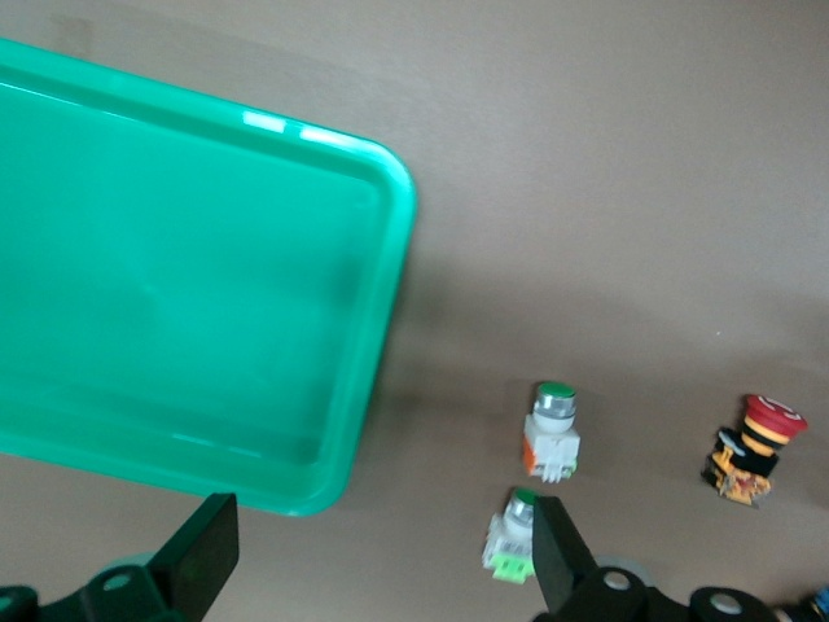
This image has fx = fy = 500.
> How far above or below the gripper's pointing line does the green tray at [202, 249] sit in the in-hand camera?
up: 9.2 centimetres
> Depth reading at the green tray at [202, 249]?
34.1 centimetres
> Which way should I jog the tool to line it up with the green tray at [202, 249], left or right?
left
